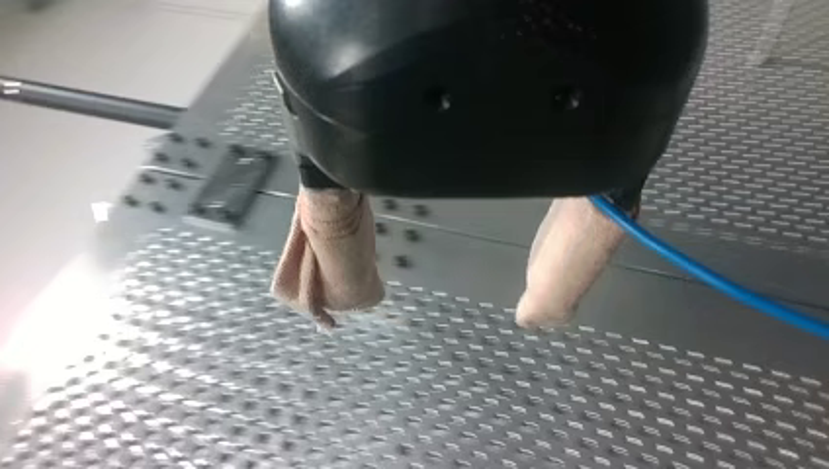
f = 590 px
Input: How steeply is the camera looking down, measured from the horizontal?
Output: About 51°
